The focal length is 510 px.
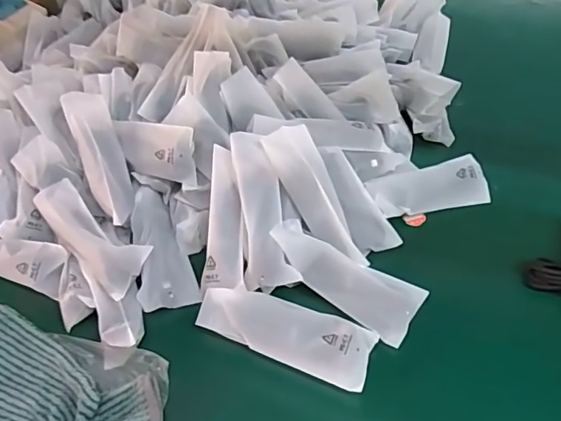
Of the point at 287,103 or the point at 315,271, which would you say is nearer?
the point at 315,271

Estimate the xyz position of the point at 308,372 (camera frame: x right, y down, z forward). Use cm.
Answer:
(2.4, 13.8, 43.1)

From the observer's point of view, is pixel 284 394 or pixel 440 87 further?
pixel 440 87

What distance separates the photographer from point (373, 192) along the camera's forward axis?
21.11 inches

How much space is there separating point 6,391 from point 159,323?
0.453ft

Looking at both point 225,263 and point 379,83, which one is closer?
point 225,263

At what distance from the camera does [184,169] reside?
0.52 meters

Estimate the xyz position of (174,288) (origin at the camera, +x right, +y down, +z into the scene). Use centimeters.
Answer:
(-10.2, 7.5, 48.7)

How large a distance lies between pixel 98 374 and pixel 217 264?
0.14 meters

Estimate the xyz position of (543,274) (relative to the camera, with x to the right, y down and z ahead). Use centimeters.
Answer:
(25.1, 6.1, 48.1)

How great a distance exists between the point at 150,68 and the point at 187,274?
0.26 meters

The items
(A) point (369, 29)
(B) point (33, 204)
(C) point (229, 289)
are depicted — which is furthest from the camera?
(A) point (369, 29)

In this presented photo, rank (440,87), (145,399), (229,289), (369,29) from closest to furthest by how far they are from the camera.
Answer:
(145,399) → (229,289) → (440,87) → (369,29)

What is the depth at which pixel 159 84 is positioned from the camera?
23.19 inches

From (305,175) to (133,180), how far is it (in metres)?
0.20

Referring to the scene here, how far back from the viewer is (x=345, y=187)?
51.8cm

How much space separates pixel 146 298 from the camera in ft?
1.58

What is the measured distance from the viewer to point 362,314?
0.47 metres

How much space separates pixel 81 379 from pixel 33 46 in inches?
20.91

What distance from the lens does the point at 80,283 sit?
1.593 ft

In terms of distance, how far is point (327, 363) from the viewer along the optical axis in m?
0.43

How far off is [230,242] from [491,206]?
0.29 meters

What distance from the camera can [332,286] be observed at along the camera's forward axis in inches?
18.68
